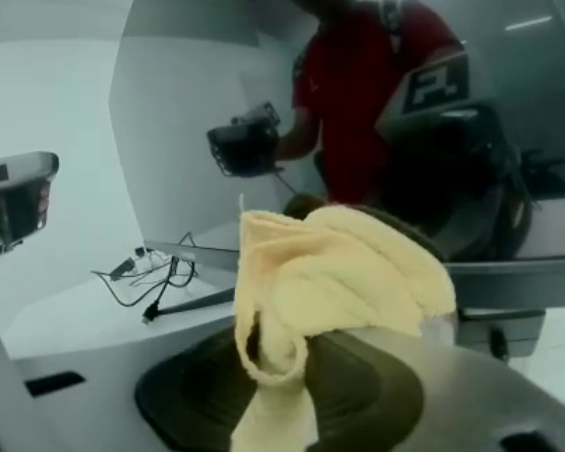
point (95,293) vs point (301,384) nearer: point (301,384)
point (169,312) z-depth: 32.6 cm
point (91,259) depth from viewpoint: 108.2 cm
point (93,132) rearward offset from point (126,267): 46.9 cm
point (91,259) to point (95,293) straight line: 87.7 cm
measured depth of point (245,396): 9.5 cm
